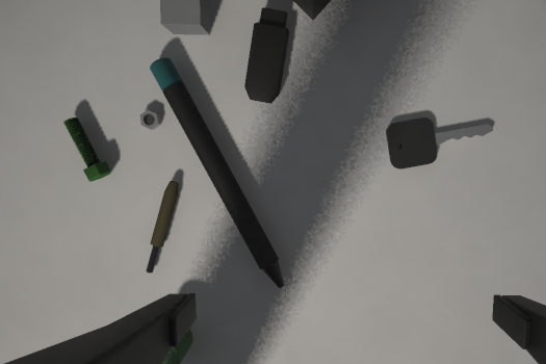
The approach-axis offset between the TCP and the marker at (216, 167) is 9.7 cm.
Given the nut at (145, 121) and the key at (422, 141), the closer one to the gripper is the key.
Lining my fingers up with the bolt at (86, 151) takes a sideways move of 13.7 cm left.
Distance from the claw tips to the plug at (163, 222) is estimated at 14.1 cm.
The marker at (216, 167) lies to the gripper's left.
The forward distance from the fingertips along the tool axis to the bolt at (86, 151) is 10.0 cm.
